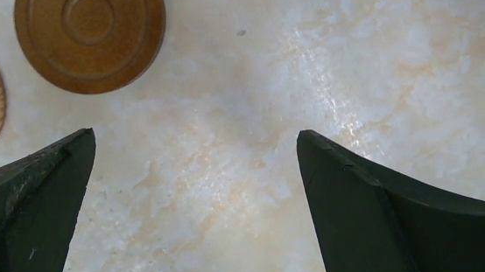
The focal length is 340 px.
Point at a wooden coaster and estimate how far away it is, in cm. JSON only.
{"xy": [91, 13], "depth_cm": 24.4}
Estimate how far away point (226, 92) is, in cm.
25.0
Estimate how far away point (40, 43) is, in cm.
24.6
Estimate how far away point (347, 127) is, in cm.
24.6
